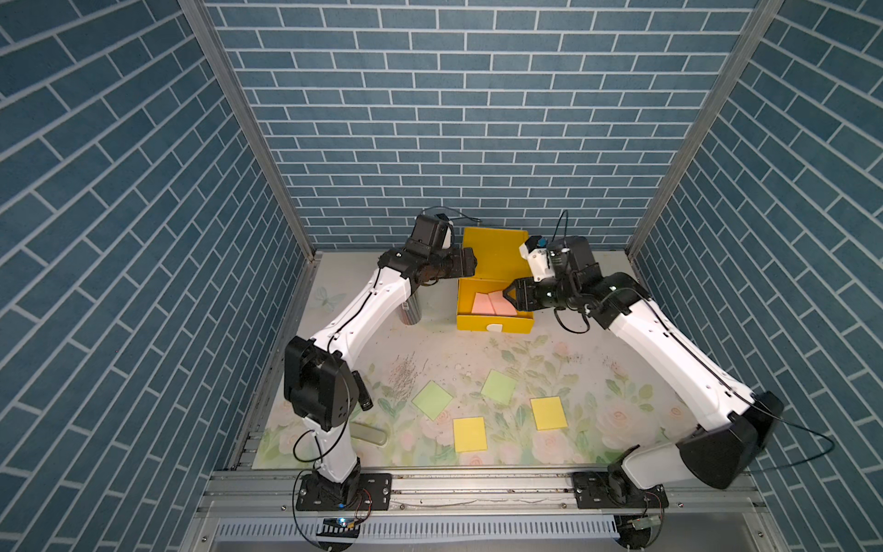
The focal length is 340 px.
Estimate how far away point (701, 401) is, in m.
0.43
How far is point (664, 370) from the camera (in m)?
0.47
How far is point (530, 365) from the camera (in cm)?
95.6
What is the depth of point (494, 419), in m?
0.86
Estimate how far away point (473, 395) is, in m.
0.90
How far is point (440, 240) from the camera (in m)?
0.67
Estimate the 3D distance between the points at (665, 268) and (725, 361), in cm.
34.4
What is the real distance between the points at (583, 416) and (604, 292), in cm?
49.4
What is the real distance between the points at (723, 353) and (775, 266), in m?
0.25
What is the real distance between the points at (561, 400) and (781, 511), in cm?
129.3
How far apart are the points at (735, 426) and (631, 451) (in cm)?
32.5
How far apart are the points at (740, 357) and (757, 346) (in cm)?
5.3
